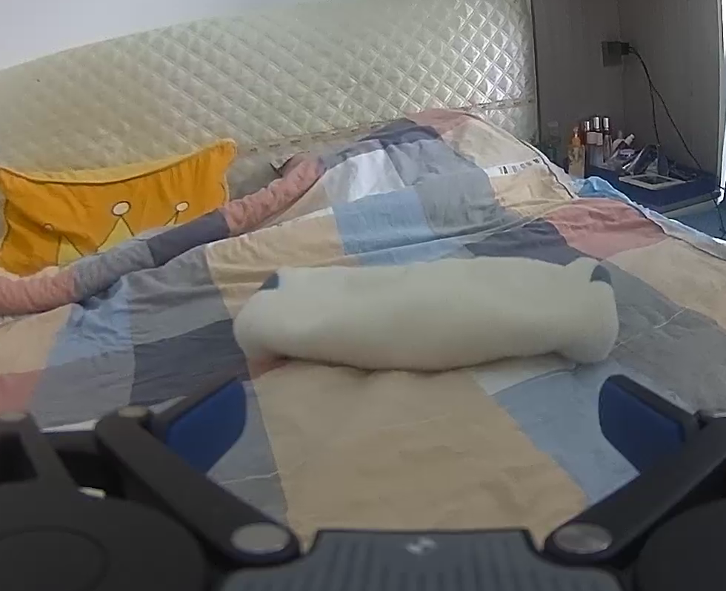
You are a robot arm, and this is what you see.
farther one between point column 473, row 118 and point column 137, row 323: point column 473, row 118
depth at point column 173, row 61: 132.1 centimeters
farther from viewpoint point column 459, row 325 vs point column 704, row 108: point column 704, row 108
